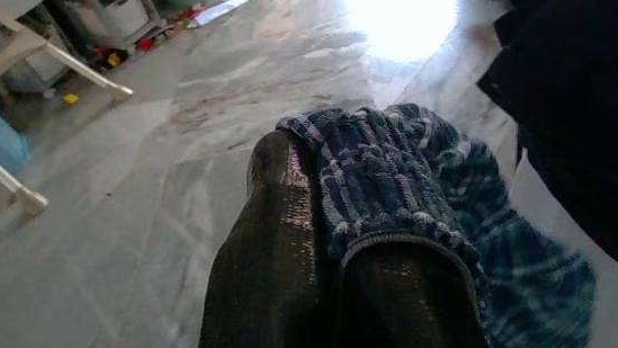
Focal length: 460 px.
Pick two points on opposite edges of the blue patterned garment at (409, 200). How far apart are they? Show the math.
Real size ≈ 7.9 cm
Opposite edges: (298, 117), (589, 335)
Size in the image = √((589 − 298)² + (335 − 117)²) = 364 px
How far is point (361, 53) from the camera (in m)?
1.48
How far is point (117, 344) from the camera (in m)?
0.95
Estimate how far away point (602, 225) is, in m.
0.40
